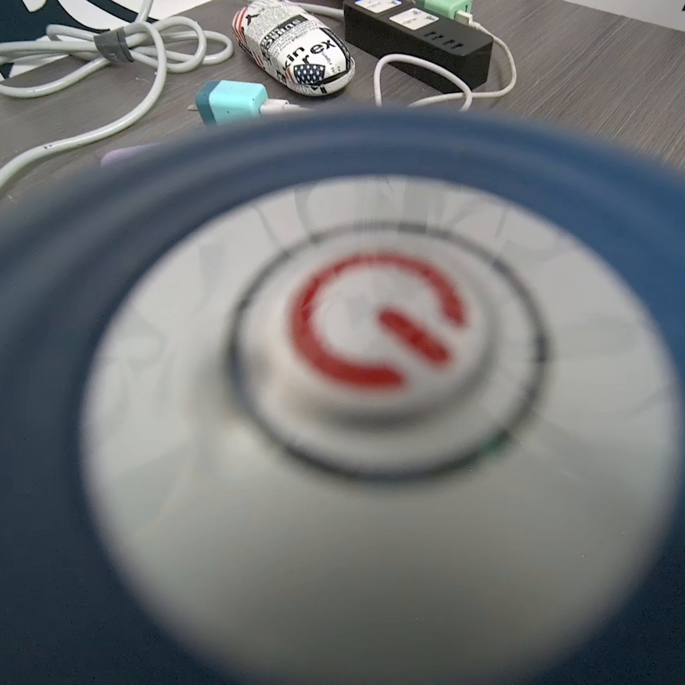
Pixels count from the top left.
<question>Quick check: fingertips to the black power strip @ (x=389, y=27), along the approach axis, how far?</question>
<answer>Still 368 mm.</answer>
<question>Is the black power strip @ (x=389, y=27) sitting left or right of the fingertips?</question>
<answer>The black power strip @ (x=389, y=27)? right.</answer>
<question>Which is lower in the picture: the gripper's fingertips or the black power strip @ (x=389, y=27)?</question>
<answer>In the picture, the gripper's fingertips appear lower than the black power strip @ (x=389, y=27).</answer>
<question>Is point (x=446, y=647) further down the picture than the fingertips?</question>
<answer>Yes.</answer>
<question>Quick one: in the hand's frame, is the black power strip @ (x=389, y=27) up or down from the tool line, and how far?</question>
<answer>Move the gripper 161 mm up.</answer>
